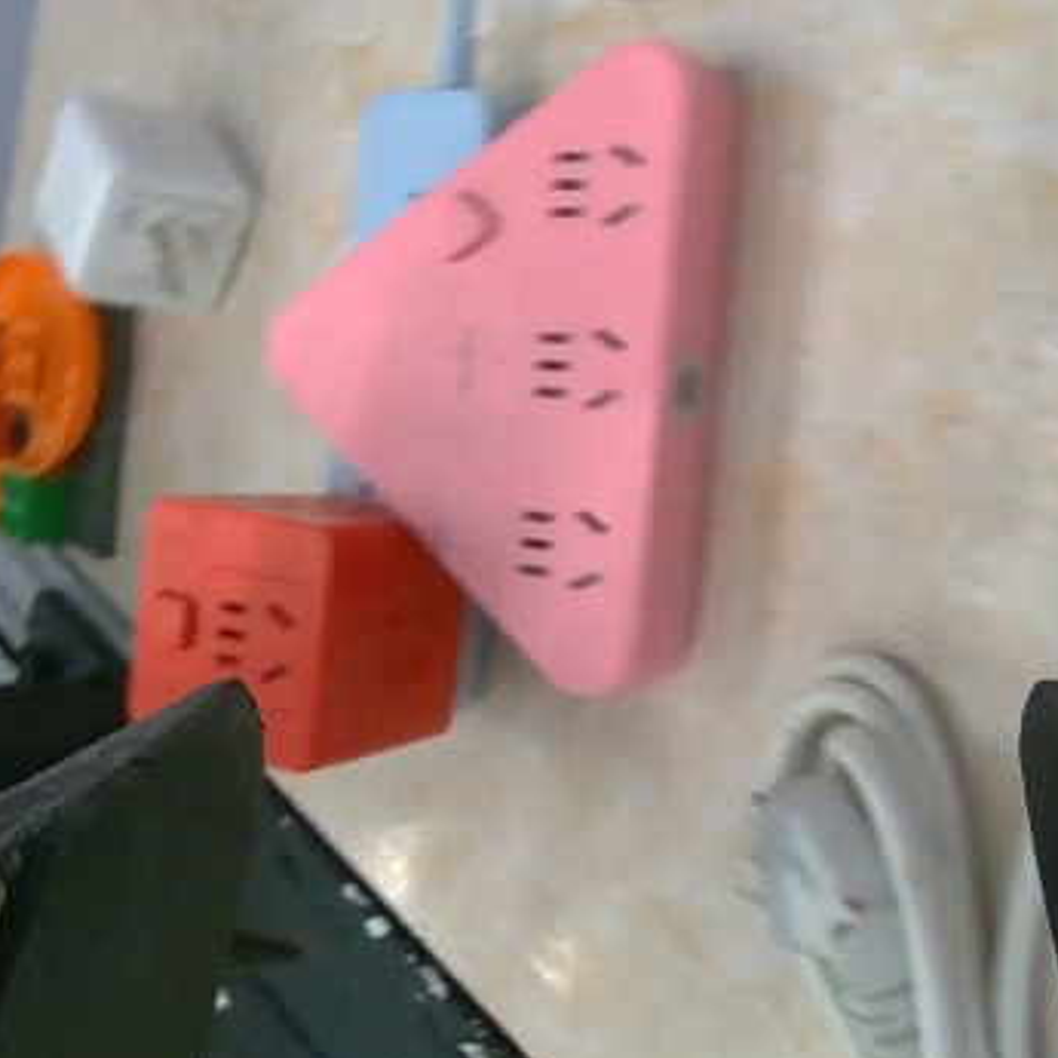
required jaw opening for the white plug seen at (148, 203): 75 mm.
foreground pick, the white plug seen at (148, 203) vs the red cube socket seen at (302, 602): The red cube socket.
